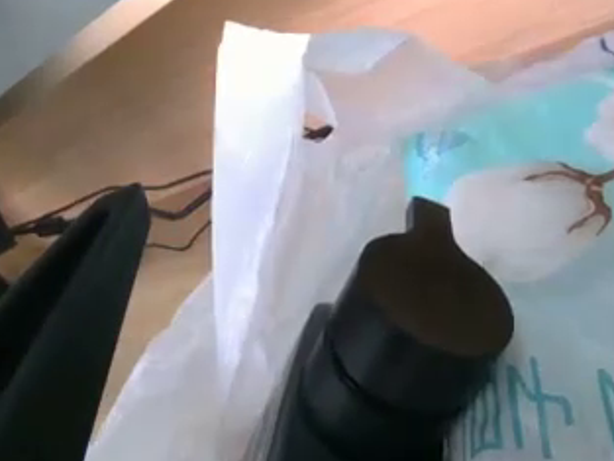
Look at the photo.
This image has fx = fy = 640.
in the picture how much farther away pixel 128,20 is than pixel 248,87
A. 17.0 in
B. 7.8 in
B. 7.8 in
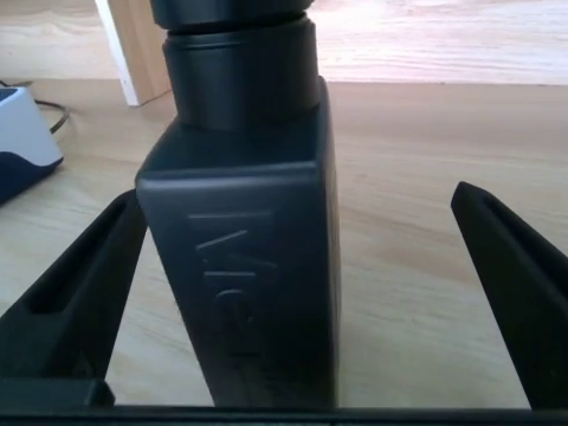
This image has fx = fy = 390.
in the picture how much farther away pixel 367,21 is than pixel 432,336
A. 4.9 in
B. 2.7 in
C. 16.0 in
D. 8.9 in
D. 8.9 in
